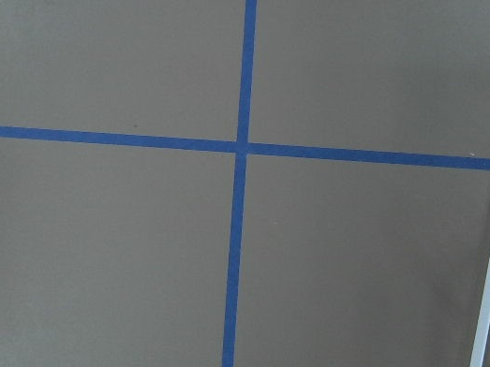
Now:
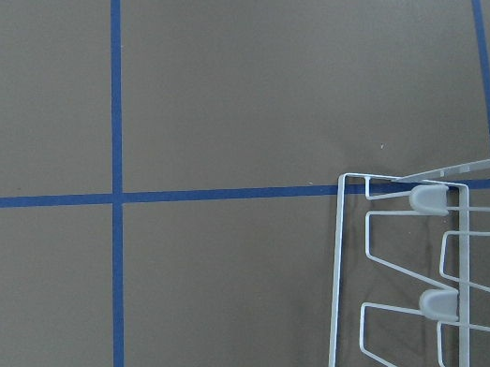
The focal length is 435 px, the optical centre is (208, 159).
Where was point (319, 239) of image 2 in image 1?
[475, 220]
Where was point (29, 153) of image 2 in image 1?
[148, 87]
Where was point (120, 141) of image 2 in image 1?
[250, 84]
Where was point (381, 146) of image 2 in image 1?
out of view
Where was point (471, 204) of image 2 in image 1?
out of view
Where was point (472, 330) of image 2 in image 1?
out of view
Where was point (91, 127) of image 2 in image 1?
[218, 65]
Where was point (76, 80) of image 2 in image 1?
[205, 10]
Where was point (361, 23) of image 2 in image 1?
out of view
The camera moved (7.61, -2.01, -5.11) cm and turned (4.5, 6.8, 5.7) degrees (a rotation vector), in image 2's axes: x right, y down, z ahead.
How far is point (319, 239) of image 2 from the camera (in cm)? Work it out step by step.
Same point in image 1: (475, 220)
Lens distortion: small
Corrected for the turn = (475, 220) rotated by (-4.5, -6.8, -5.7) degrees = (417, 227)
Shift in x = 417 - 319 = 98 px
Pixels from centre = 417 - 208 = 209 px
Depth = (focal length * move right - pixels from centre * move ahead) / shift = (435 * 7.61 - 209 * (-5.11)) / 98 = (3310.35 - (-1067.99)) / 98 = 4378.34 / 98 = 44.7 cm
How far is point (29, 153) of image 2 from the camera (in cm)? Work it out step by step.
Same point in image 1: (148, 87)
Lens distortion: small
Corrected for the turn = (148, 87) rotated by (-4.5, -6.8, -5.7) degrees = (90, 129)
Shift in x = 90 - 29 = 61 px
Pixels from centre = 90 - 208 = -118 px
Depth = (focal length * move right - pixels from centre * move ahead) / shift = (435 * 7.61 - (-118) * (-5.11)) / 61 = (3310.35 - 602.98) / 61 = 2707.37 / 61 = 44.4 cm
